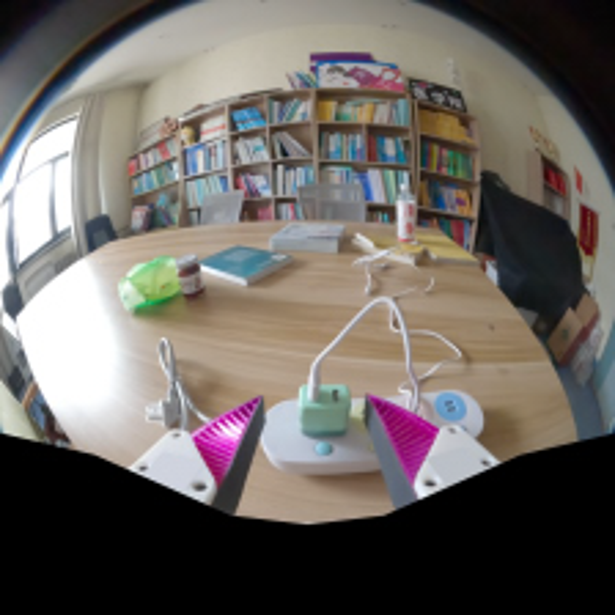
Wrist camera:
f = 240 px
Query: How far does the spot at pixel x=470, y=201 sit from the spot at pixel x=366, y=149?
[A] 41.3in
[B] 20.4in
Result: A
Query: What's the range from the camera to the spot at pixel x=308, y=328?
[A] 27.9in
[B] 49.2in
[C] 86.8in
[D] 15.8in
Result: D
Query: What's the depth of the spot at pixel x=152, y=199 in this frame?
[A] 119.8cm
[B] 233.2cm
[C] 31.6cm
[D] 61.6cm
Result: B
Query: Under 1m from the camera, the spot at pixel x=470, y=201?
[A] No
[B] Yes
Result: A
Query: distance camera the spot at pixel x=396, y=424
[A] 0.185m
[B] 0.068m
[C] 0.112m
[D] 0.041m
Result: C
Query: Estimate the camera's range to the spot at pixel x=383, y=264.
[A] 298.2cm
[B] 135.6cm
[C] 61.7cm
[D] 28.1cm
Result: C
